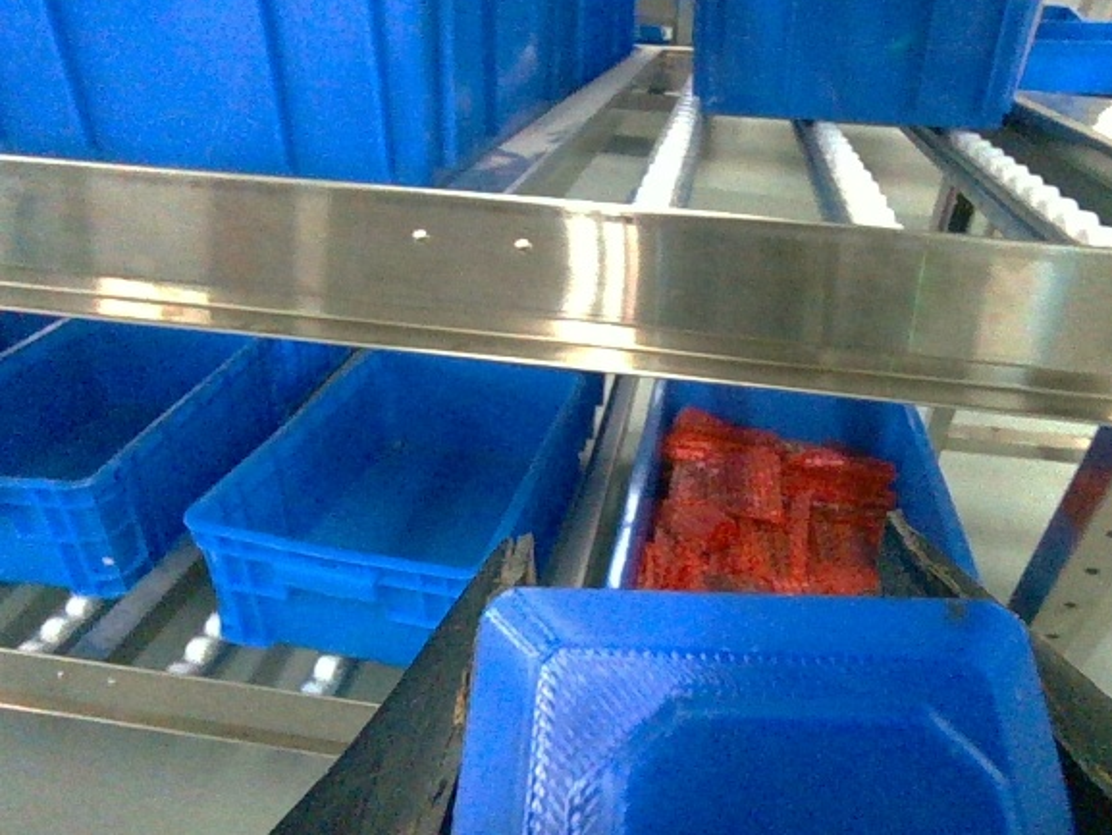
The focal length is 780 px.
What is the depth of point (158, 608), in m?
0.858
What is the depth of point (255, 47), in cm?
43.7
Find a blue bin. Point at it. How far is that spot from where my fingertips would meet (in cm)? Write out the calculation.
Where the fingertips would meet: pixel (701, 567), depth ≈ 10.0 cm
Blue bin: pixel (648, 714), depth ≈ 5.9 cm
Ahead = object depth − fingertip depth = 5.9 − 10.0 = -4.1 cm
Right of the fingertips ≈ -0.8 cm
Down from the fingertips ≈ 0.2 cm
Straight-line distance = √(ahead² + right² + down²) = √((-4.1)² + (-0.8)² + 0.2²) = 4.2 cm
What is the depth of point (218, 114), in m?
0.461
